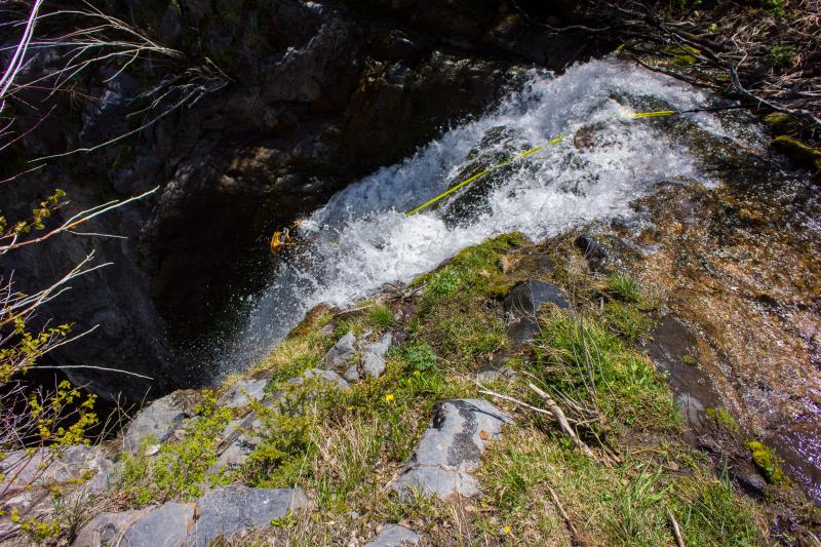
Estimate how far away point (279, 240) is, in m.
6.27
